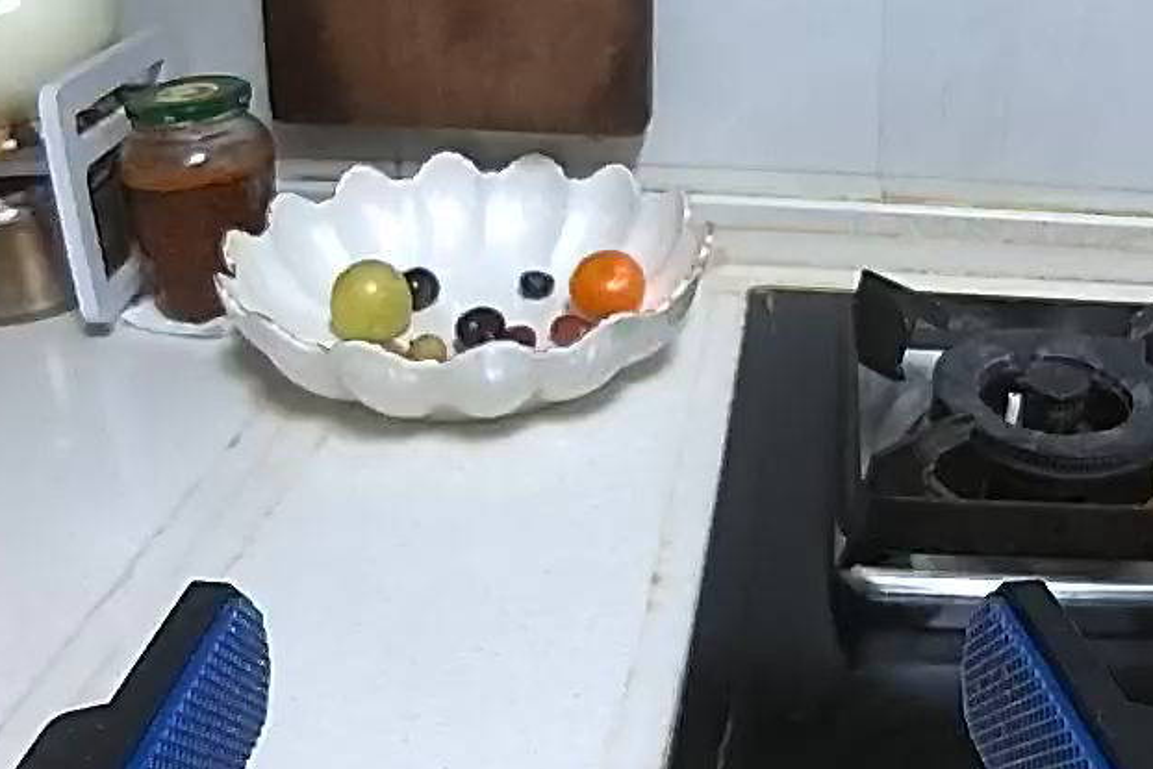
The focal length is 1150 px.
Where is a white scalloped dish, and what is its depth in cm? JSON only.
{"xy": [469, 221], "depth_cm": 75.7}
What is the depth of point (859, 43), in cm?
71.0
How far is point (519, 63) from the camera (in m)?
0.721
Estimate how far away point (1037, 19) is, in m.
0.682
